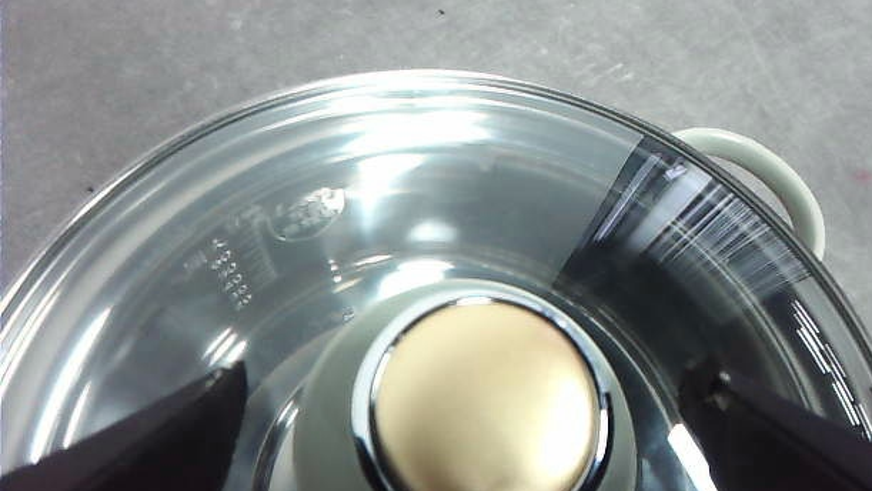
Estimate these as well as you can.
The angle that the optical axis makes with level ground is 64°.
